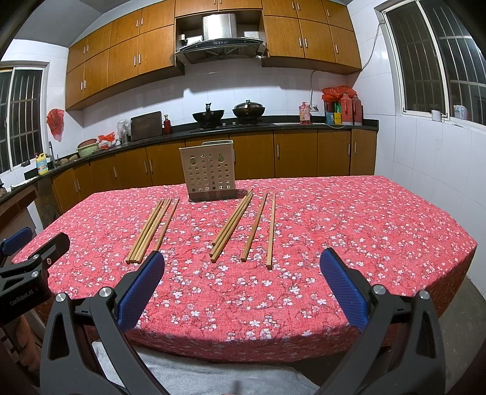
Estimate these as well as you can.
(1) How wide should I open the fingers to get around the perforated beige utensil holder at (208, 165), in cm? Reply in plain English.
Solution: That'd be about 12.7 cm.
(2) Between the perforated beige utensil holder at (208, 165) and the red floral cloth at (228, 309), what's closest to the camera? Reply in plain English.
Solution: The red floral cloth, it seems.
